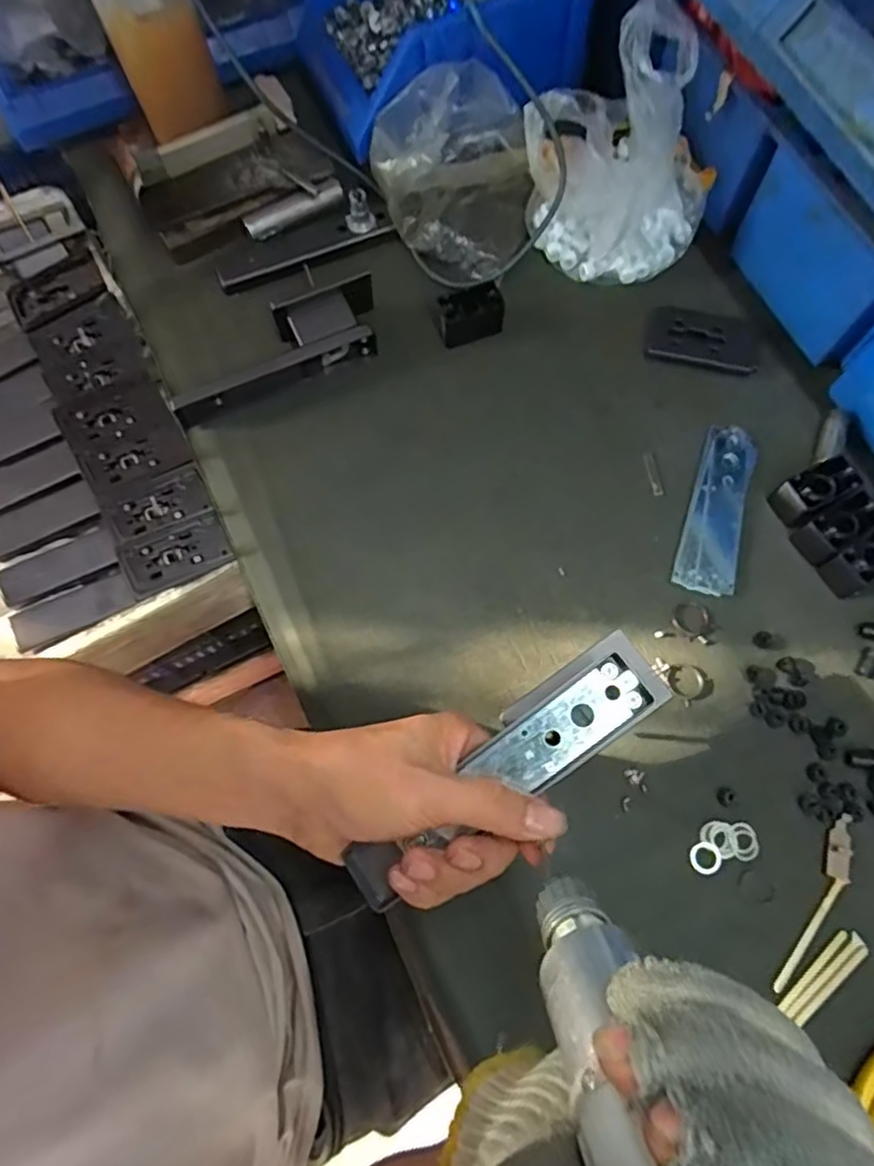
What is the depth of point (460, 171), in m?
0.50
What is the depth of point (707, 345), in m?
0.52
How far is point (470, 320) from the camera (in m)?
0.51
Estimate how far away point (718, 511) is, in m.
0.48
